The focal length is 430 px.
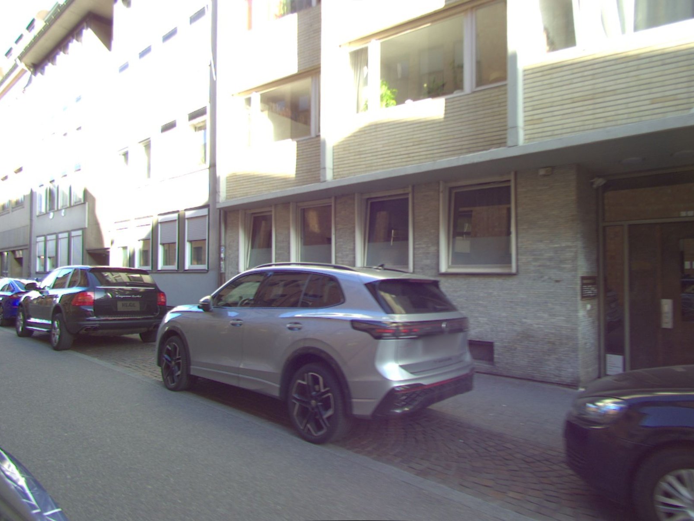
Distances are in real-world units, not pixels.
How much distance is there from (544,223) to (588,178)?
2.74 ft

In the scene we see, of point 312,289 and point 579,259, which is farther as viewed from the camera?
point 579,259

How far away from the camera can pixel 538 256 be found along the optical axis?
6.26 meters

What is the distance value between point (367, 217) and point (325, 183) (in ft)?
3.65

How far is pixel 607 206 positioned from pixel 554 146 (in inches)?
69.1

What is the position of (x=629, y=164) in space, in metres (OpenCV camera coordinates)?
(4.03, -1.33, 6.05)

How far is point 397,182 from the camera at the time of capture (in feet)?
24.5

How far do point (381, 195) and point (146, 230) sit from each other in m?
9.00

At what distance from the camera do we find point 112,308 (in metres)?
8.72

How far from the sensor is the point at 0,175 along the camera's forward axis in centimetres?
2673

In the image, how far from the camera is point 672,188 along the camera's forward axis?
8830 mm

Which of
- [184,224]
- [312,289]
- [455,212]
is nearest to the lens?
[312,289]

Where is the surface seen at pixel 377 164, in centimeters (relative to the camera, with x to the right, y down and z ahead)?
(54, -165, 762)

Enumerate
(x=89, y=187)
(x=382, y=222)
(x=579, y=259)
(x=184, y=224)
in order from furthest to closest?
(x=89, y=187), (x=184, y=224), (x=382, y=222), (x=579, y=259)

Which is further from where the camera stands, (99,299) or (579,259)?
(99,299)

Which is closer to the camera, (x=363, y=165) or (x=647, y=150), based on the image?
(x=647, y=150)

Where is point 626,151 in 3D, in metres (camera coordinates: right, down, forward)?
(3.70, -1.40, 5.62)

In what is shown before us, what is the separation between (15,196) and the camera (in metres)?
24.8

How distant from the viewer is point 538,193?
246 inches

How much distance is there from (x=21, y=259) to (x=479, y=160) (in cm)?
2765

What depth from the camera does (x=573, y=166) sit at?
5978 mm

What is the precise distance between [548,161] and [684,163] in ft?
5.90

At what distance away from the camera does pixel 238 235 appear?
10.6 meters
